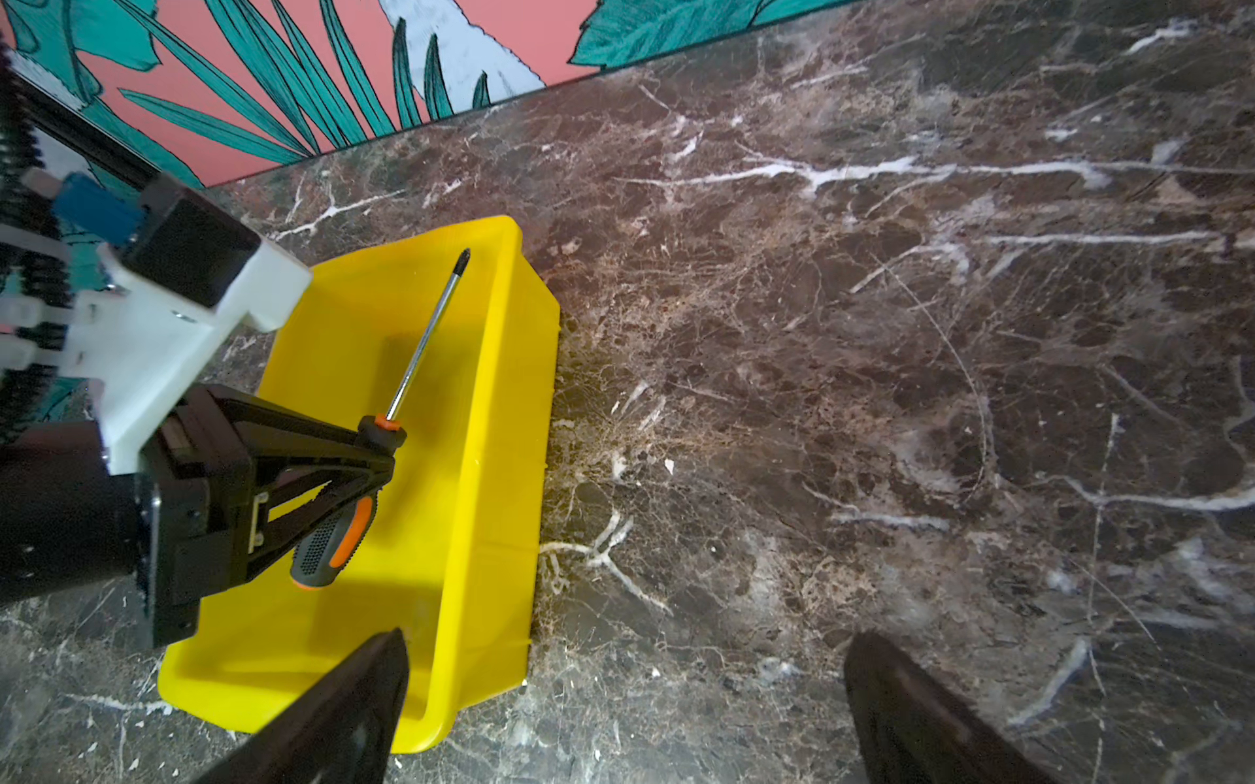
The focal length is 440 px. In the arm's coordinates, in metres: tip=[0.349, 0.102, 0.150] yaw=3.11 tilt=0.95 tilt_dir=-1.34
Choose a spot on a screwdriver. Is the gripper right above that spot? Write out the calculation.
Screwdriver: at (324, 551)
Spot straight below the gripper: (714, 639)
Offset right in the picture ≈ -0.185 m
Offset up in the picture ≈ 0.040 m
Picture right, in the arm's axes = (cos(yaw), sin(yaw)) = (cos(3.11), sin(3.11)) = (-1.000, 0.032)
Picture up, in the arm's axes = (-sin(yaw), cos(yaw)) = (-0.032, -1.000)
Move = offset right × picture right + offset up × picture up = -0.185 × (-1.000, 0.032) + 0.040 × (-0.032, -1.000) = (0.184, -0.046) m
Target = tip + move = (0.349, 0.102) + (0.184, -0.046) = (0.533, 0.056) m
Distance to move = √(0.184² + (-0.046)²) = 0.190 m
Lined up (within 0.02 m)? 0.190 ≥ 0.02, so no
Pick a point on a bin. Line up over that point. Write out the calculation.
Bin: at (272, 654)
Spot straight below the gripper: (714, 639)
Offset right in the picture ≈ -0.248 m
Offset up in the picture ≈ -0.006 m
Picture right, in the arm's axes = (cos(yaw), sin(yaw)) = (cos(3.11), sin(3.11)) = (-1.000, 0.032)
Picture up, in the arm's axes = (-sin(yaw), cos(yaw)) = (-0.032, -1.000)
Move = offset right × picture right + offset up × picture up = -0.248 × (-1.000, 0.032) + (-0.006) × (-0.032, -1.000) = (0.248, -0.002) m
Target = tip + move = (0.349, 0.102) + (0.248, -0.002) = (0.597, 0.100) m
Distance to move = √(0.248² + (-0.002)²) = 0.248 m
Already lined up (within 0.02 m)? 0.248 ≥ 0.02, so no
